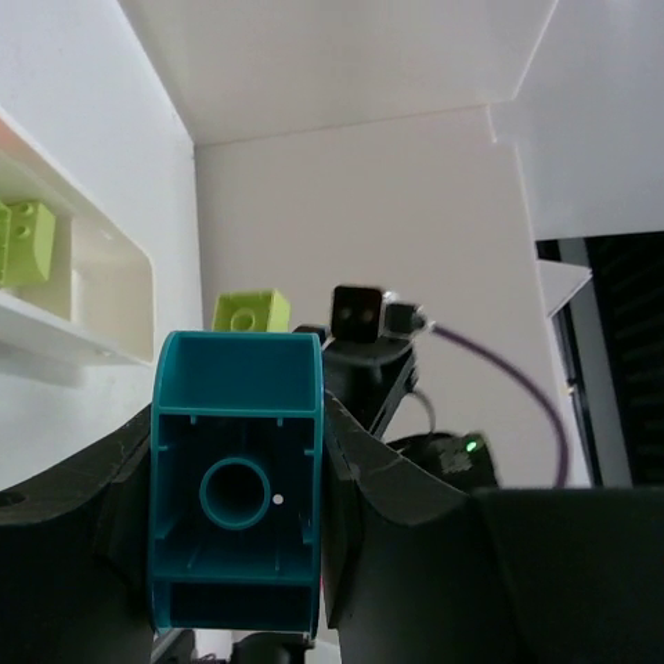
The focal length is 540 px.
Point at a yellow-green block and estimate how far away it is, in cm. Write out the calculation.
Pixel: (255, 310)
Opposite edges: (215, 310), (289, 310)
Span in the image = 289 - 215 = 74 px
True span ≈ 3.6 cm
Depth = focal length × true span / span in the image = 540 × 3.6 / 74 = 26.3 cm
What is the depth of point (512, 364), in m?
0.833
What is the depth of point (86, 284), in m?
0.456
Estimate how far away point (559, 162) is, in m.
1.104
